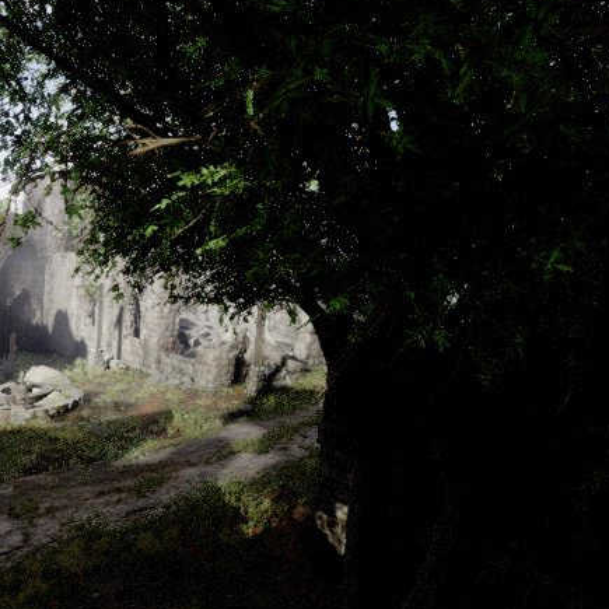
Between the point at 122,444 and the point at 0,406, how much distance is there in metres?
5.60

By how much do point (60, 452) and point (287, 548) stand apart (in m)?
7.68

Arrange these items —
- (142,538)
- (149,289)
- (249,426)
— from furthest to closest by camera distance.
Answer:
(149,289) → (249,426) → (142,538)

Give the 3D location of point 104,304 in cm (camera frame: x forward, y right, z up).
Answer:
(2656, -1231, 0)

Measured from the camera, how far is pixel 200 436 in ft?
47.9

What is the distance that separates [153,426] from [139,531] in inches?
236

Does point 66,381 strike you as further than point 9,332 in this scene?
No

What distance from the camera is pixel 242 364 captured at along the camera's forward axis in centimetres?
2187

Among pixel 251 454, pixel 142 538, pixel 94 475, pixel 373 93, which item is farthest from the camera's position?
pixel 251 454

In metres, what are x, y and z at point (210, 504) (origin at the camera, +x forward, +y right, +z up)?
(10.43, -2.24, -4.65)

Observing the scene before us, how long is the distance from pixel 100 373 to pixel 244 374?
7733 millimetres

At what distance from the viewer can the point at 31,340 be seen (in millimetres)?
32370

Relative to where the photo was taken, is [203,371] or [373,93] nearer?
[373,93]

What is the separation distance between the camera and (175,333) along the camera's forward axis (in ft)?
78.1

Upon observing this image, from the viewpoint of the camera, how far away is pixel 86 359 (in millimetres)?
28659

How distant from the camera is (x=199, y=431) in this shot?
15.2m

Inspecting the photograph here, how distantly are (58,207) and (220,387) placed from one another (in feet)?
72.0

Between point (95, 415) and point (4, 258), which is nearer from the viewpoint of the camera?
point (95, 415)

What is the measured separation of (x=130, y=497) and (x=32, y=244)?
27.6m

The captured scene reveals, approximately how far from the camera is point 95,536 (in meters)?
9.04

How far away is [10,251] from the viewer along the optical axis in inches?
1188

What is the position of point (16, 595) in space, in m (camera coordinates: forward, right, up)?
(7.36, -4.87, -4.88)

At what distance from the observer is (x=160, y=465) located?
12.4m
